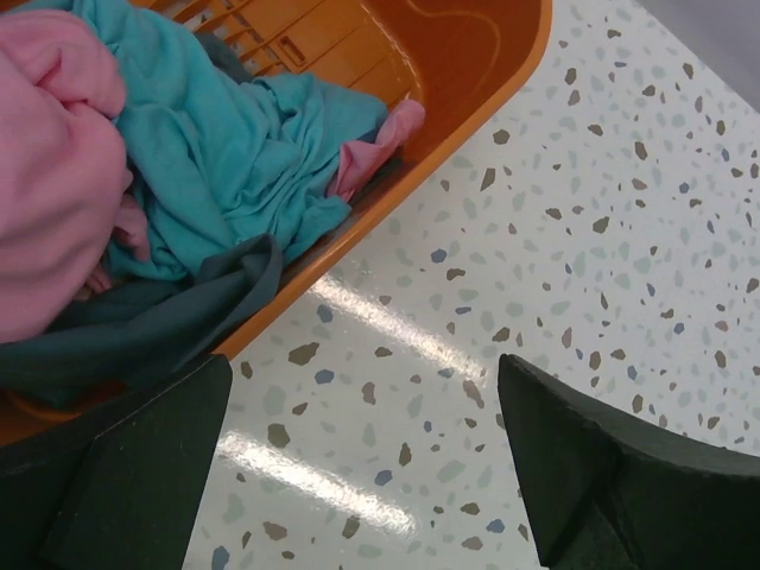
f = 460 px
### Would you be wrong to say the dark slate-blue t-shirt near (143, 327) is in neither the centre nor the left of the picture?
yes

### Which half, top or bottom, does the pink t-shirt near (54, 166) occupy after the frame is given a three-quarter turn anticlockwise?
top

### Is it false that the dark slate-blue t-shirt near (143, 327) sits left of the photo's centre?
no

